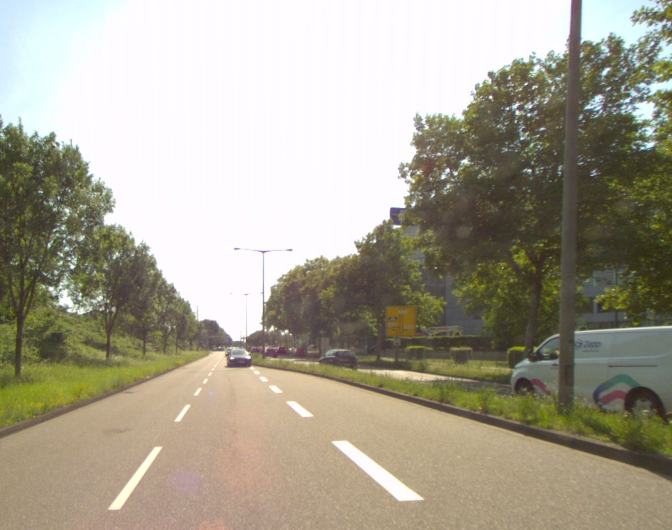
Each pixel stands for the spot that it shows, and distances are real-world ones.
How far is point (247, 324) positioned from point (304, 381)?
55.1m

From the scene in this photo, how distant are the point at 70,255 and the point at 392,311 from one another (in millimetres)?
31297

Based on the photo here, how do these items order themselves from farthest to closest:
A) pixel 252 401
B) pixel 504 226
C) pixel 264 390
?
pixel 504 226
pixel 264 390
pixel 252 401

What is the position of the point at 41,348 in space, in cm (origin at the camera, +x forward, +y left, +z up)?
(2236, 1551, -414)

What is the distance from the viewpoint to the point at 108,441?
25.9ft

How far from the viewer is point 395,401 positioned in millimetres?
14072

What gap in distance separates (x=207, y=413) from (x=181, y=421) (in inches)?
53.8

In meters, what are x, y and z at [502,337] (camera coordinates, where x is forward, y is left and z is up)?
(56.50, -17.04, -8.19)

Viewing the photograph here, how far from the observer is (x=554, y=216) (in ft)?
70.5

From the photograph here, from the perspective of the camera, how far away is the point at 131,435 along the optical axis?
8.60 m

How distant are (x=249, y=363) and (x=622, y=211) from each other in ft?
83.2

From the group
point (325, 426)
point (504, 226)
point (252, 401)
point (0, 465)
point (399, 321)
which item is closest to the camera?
point (0, 465)

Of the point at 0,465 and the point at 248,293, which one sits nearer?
the point at 0,465

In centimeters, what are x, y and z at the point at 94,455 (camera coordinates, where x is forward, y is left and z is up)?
(671, 386, -301)

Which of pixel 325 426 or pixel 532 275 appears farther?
pixel 532 275

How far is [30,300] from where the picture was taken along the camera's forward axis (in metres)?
17.2

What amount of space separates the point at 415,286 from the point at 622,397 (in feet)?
122

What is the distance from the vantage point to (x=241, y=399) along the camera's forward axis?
14787mm

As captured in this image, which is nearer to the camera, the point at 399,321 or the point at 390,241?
the point at 399,321

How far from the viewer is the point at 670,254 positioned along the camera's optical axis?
78.4 ft

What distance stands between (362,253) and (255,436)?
4094 cm

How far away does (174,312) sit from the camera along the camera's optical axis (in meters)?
48.5

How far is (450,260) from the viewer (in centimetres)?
2754
